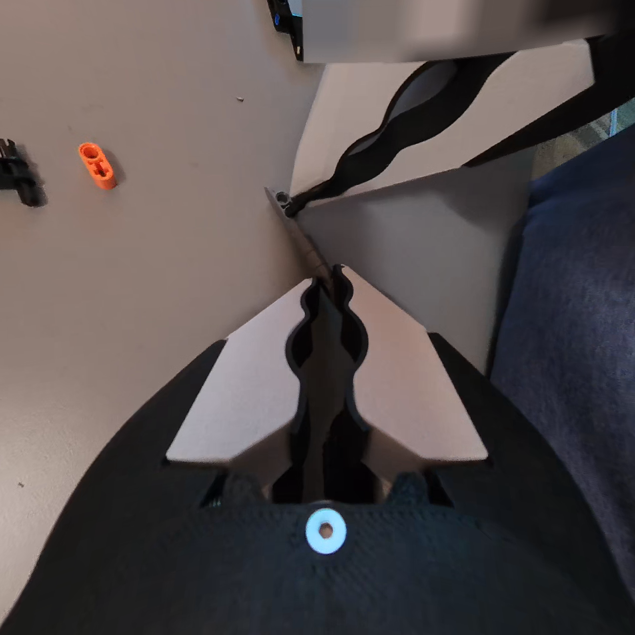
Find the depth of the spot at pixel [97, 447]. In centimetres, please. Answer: 12.1 centimetres
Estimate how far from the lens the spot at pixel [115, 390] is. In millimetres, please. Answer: 125 millimetres
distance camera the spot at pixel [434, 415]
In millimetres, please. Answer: 71 millimetres
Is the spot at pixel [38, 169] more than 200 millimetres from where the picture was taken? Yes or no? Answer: no
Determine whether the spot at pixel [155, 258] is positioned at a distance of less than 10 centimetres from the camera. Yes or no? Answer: no
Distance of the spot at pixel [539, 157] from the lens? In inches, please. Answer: 10.1 inches
